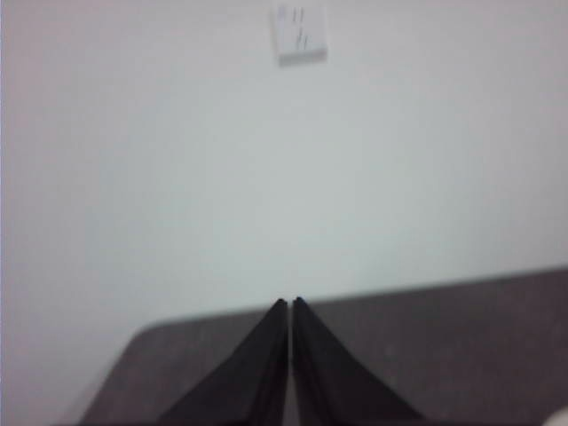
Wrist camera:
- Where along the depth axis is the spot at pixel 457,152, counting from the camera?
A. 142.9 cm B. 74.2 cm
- B. 74.2 cm
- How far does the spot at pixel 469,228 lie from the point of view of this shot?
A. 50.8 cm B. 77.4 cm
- B. 77.4 cm
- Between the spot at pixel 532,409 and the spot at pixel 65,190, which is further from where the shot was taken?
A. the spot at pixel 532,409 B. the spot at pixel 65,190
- B. the spot at pixel 65,190
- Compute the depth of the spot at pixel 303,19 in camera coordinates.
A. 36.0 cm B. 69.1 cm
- B. 69.1 cm
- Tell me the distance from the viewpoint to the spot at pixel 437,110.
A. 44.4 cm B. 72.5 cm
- B. 72.5 cm
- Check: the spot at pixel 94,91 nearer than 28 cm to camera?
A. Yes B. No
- B. No
